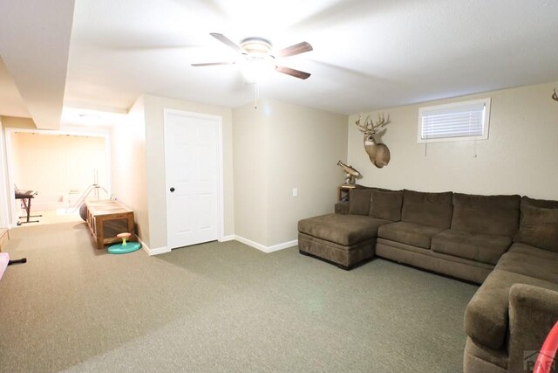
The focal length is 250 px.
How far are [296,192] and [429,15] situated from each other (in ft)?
9.63

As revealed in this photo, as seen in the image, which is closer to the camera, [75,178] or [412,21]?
[412,21]

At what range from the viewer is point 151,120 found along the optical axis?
3.68m

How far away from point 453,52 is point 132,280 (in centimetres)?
403

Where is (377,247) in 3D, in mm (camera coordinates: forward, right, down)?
(3639, 1416, 873)

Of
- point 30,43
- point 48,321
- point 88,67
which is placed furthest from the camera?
point 88,67

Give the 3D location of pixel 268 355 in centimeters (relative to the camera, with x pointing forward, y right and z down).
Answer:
(179, -7, 119)

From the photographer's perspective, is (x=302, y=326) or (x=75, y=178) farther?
(x=75, y=178)

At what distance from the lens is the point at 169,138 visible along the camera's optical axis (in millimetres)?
3885

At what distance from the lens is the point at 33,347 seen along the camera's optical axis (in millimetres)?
1850

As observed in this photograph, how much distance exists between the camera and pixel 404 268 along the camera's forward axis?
3354 millimetres

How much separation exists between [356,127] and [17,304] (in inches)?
205

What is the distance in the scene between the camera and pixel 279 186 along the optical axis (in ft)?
13.2

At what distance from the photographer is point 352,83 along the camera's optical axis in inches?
122

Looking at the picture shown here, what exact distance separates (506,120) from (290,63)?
2983mm

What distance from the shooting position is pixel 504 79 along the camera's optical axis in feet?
9.64

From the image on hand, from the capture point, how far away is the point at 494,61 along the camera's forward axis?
2441mm

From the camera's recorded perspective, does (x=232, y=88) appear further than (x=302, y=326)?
Yes

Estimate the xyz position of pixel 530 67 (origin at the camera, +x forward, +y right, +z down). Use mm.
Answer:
(2580, 2552, -1203)

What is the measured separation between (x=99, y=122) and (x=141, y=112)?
295 cm

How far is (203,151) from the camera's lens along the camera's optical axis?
4.27 meters

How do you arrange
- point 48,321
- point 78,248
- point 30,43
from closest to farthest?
point 30,43, point 48,321, point 78,248

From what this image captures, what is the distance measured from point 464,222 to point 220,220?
3665 millimetres
